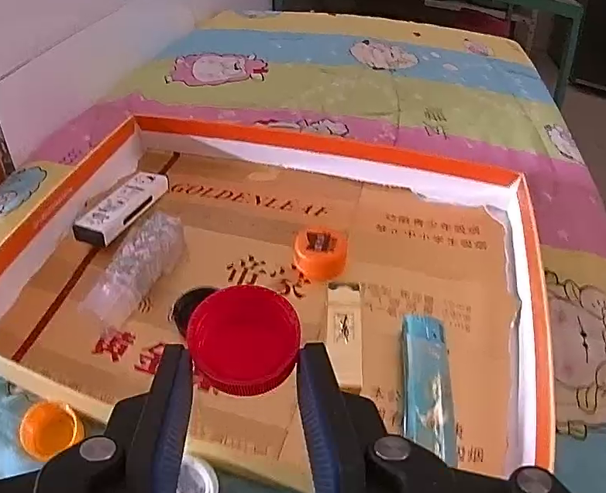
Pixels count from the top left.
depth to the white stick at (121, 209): 11 in
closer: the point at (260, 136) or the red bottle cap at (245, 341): the red bottle cap at (245, 341)
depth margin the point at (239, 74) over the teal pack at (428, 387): 12 in
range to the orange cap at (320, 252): 10 in
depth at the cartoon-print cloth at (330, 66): 21 in
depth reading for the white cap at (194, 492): 7 in
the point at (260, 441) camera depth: 8 in
